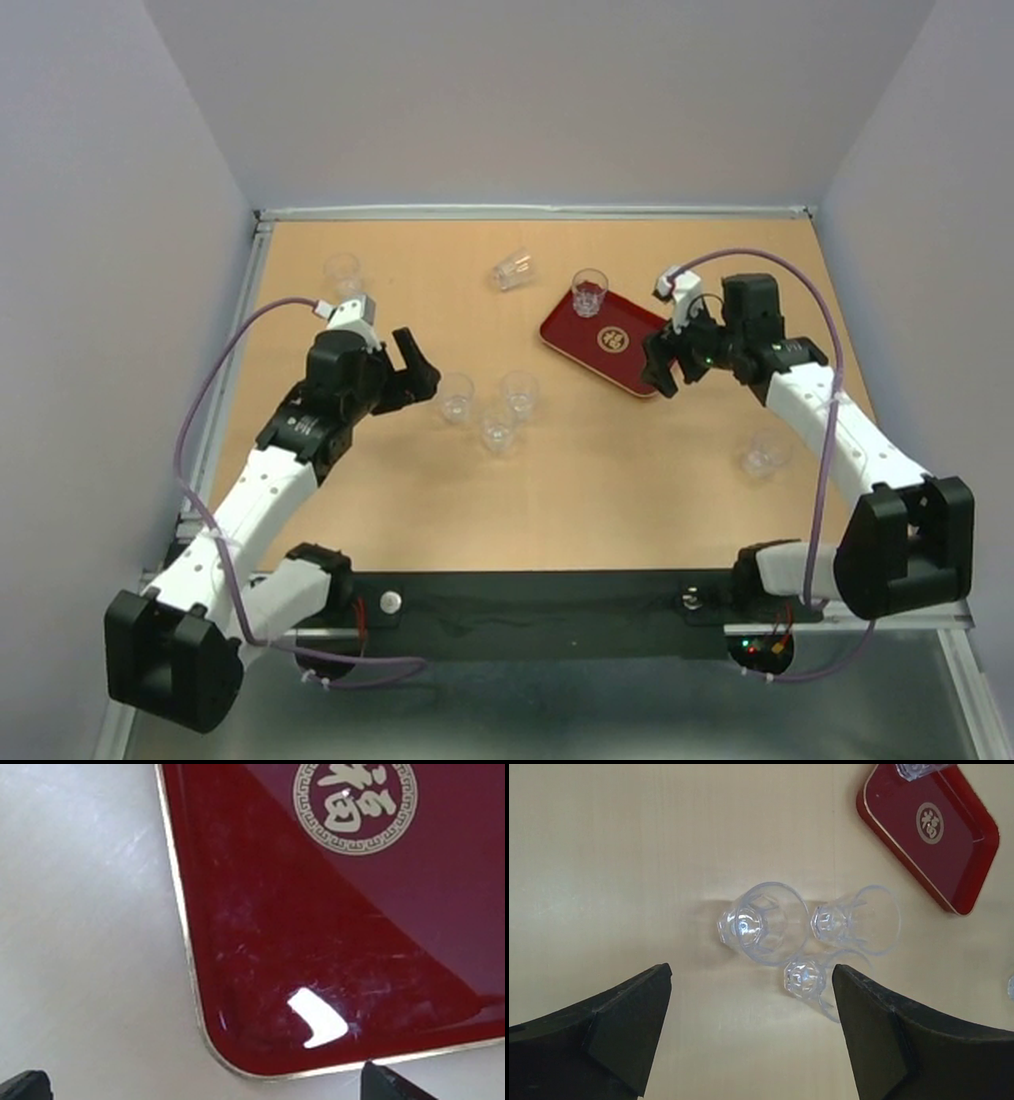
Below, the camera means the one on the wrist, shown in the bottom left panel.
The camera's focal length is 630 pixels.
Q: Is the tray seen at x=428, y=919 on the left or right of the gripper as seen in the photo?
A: Pretty sure it's right.
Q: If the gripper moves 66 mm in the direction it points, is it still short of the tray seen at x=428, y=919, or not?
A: yes
